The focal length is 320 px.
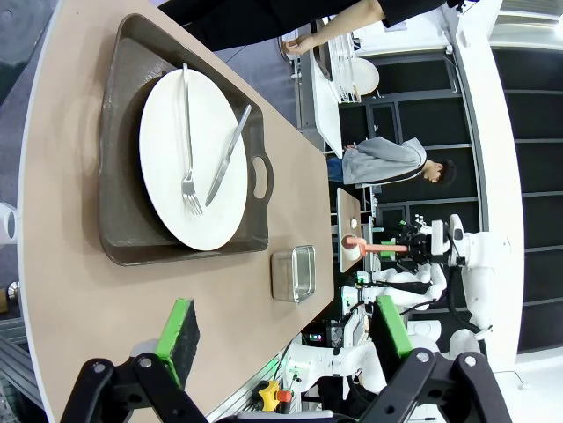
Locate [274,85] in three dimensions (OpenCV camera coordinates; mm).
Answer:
(-68, -1381, 3209)

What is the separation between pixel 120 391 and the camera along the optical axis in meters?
0.088

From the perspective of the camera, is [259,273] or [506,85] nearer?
[259,273]

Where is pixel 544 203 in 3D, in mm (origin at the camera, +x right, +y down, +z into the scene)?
(3332, -167, 3048)

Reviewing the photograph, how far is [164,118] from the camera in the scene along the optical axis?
368 mm

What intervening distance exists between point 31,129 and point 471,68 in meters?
4.613

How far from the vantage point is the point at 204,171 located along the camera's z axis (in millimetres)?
452

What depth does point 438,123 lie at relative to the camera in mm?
3852

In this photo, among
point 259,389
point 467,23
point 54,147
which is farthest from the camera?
point 467,23

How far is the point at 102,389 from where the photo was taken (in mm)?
81

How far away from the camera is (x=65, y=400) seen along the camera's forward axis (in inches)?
8.52

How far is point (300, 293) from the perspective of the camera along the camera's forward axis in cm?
77.5

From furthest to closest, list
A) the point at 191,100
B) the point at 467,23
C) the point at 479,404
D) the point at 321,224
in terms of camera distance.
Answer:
the point at 467,23
the point at 321,224
the point at 191,100
the point at 479,404

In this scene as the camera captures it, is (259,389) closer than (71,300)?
No

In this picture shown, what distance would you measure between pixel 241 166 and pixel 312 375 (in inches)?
34.65

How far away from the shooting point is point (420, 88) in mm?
3956

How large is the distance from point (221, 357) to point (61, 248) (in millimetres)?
325

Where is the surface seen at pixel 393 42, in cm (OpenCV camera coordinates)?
(157.2, -240.6, 380.7)

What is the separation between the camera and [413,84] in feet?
13.132

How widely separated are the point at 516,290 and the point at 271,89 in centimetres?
375.5

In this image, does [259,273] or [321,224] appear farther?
[321,224]

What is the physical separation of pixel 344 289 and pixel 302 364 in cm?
120.0

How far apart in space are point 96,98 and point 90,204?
0.369 feet
